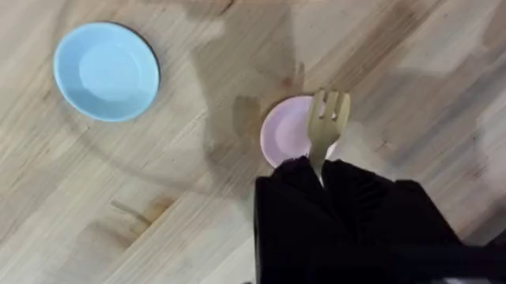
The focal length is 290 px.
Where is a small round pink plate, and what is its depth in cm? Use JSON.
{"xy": [285, 143], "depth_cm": 28.5}
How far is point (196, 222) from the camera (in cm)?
30.4
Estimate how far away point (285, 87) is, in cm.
27.2
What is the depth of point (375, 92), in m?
0.289
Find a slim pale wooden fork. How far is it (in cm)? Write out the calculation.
Pixel: (326, 125)
Endpoints: (308, 128), (340, 137)
Size in the image = sqrt((340 - 308)**2 + (137 - 128)**2) = 33 px
Real size ~ 2.2 cm
Distance from the camera = focal length * real size / size in the image = 290 * 2.2 / 33 = 19.3 cm
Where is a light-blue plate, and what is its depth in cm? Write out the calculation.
Pixel: (106, 64)
Endpoints: (54, 71), (159, 71)
Size in the image = 159 - 54 = 105 px
Real size ~ 8.0 cm
Distance from the camera = focal length * real size / size in the image = 290 * 8.0 / 105 = 22.1 cm
